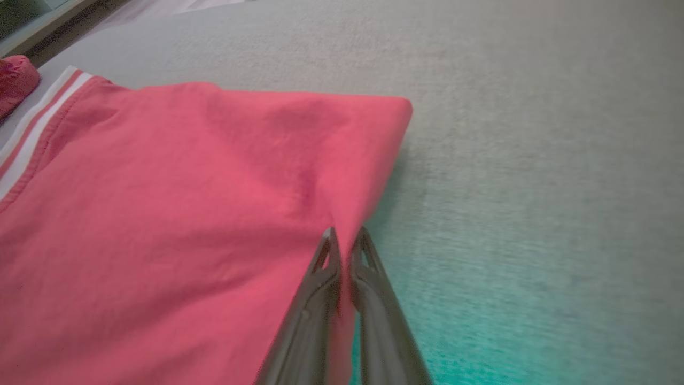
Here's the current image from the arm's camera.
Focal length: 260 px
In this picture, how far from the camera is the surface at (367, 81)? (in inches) Approximately 6.4 in.
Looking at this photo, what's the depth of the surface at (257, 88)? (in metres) Around 0.181 m.
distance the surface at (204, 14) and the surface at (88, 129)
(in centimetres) About 23.9 cm.
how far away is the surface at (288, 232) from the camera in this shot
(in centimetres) Around 10.6 cm.
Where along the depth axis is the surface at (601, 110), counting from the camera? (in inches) Depth: 4.9 in.
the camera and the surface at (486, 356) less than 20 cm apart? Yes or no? Yes
